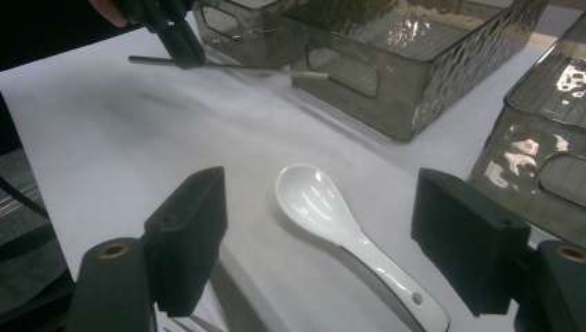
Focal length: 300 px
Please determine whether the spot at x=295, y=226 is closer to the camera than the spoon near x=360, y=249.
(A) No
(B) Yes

(A)

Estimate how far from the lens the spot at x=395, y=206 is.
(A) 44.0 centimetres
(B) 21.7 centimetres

(B)

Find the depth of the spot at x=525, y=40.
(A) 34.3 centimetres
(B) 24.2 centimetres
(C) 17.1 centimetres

(A)

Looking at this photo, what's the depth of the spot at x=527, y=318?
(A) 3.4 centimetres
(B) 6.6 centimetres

(B)

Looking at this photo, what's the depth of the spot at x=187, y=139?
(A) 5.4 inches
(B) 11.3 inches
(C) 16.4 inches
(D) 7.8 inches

(B)

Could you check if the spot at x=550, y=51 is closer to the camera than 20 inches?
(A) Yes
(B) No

(A)

